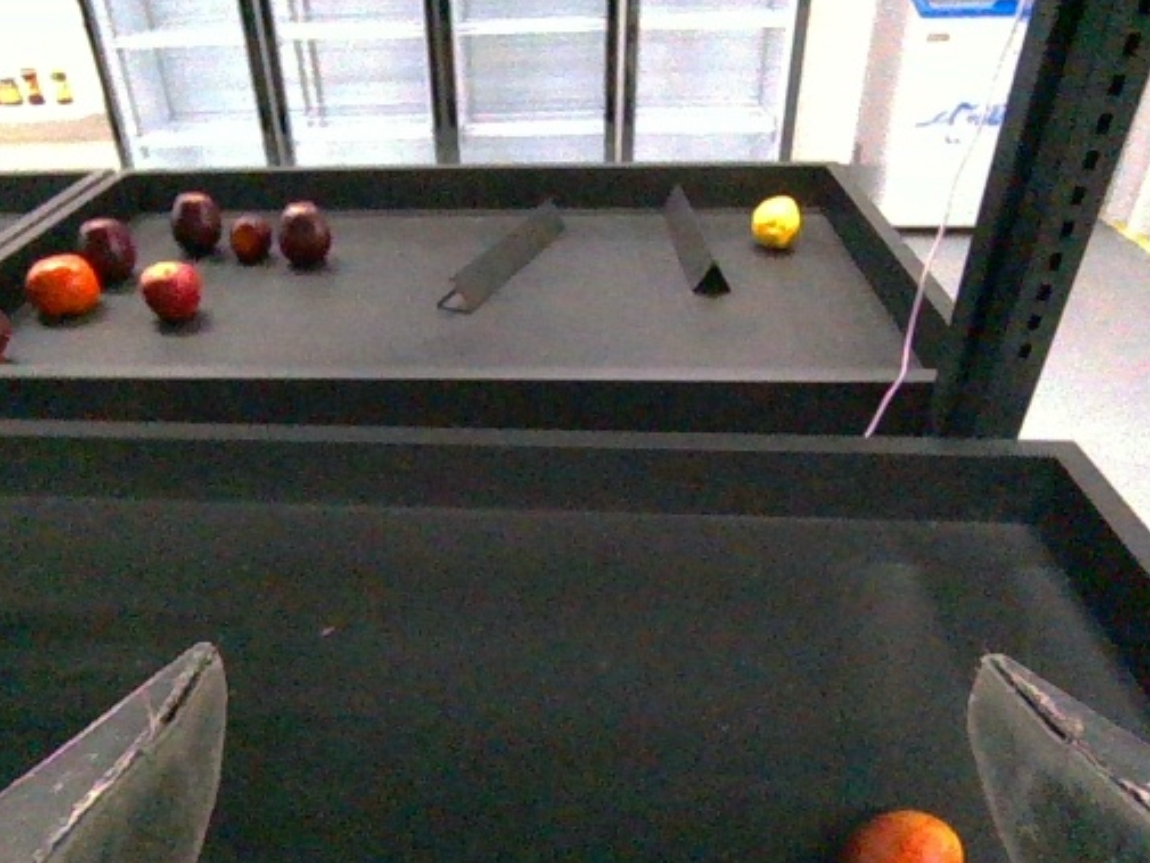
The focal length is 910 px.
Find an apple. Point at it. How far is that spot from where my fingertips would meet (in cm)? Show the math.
Where the fingertips would meet: pixel (593, 683), depth ≈ 10.0 cm
Apple: pixel (169, 281), depth ≈ 114.4 cm
Ahead = object depth - fingertip depth = 114.4 - 10.0 = 104.4 cm
Right of the fingertips ≈ -45.4 cm
Down from the fingertips ≈ -27.5 cm
Straight-line distance = sqrt(ahead^2 + right^2 + down^2) = sqrt(104.4^2 + (-45.4)^2 + (-27.5)^2) = 117.1 cm
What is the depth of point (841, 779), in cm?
56.4
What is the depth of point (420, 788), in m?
0.566
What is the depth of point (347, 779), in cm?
57.2
